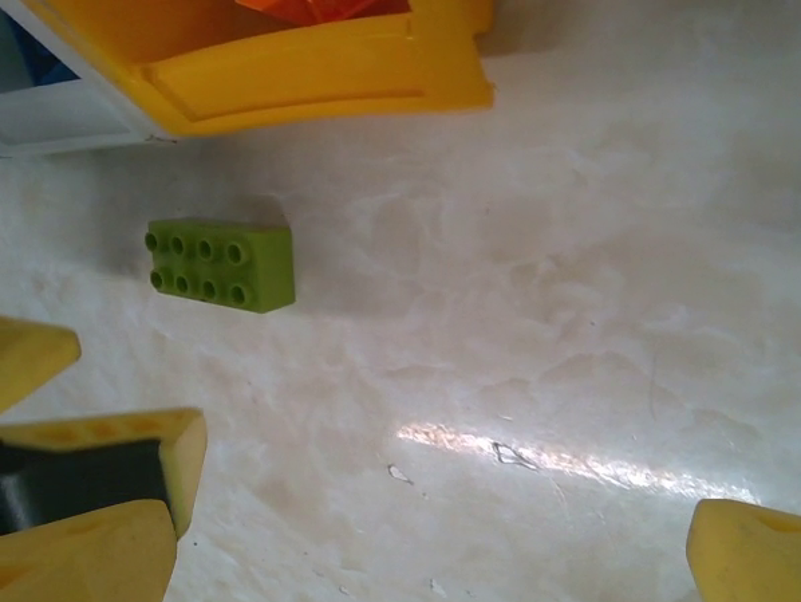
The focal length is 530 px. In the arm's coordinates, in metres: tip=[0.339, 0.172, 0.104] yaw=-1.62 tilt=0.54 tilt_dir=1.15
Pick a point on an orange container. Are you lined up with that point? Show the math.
Orange container: pixel (322, 67)
Going straight down, the gripper lands at: (570, 368)
Error right in the image: about -0.062 m
Error up in the image: about 0.089 m
Image right, in the arm's axes = (cos(yaw), sin(yaw)) = (cos(-1.62), sin(-1.62)) = (-0.049, -0.999)
Image up, in the arm's axes = (-sin(yaw), cos(yaw)) = (0.999, -0.049)
Move = error right * image right + error up * image up = -0.062 * (-0.049, -0.999) + 0.089 * (0.999, -0.049) = (0.092, 0.058) m
New position = tip + move = (0.339, 0.172) + (0.092, 0.058) = (0.431, 0.230) m
Length of the move = sqrt(0.092^2 + 0.058^2) = 0.109 m
Lined up (within 0.02 m)? 0.109 >= 0.02, so no
